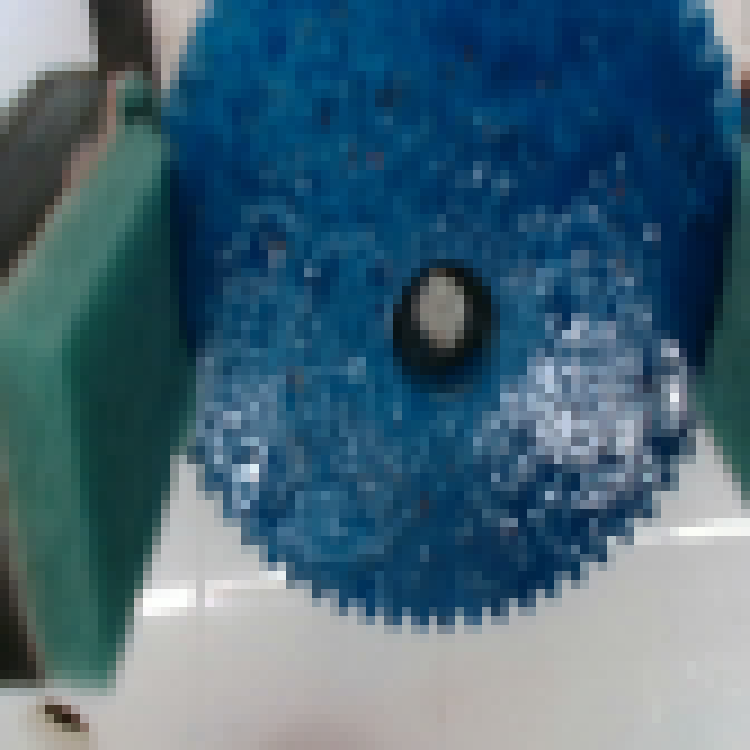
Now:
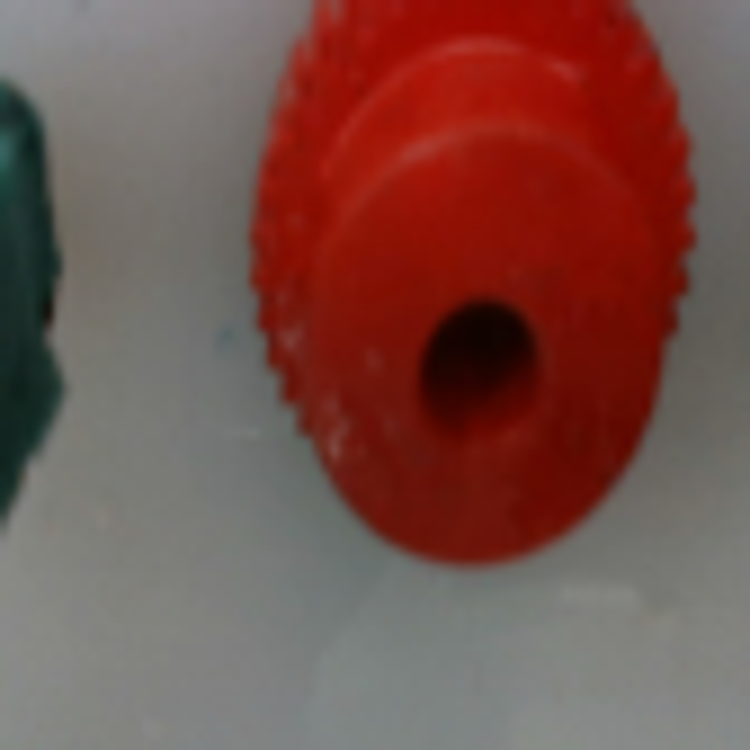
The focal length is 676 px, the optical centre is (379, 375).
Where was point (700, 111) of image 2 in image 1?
out of view
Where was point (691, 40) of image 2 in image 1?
out of view
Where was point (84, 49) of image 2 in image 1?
out of view
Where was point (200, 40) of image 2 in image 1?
out of view
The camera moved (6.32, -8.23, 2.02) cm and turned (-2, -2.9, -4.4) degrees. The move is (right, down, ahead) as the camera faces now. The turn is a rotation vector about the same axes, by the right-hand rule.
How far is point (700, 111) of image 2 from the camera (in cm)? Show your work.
In image 1: out of view, so can't triangulate
Estimated depth ≈ 22.2 cm
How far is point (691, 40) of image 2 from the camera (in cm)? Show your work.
In image 1: out of view, so can't triangulate
Estimated depth ≈ 21.3 cm
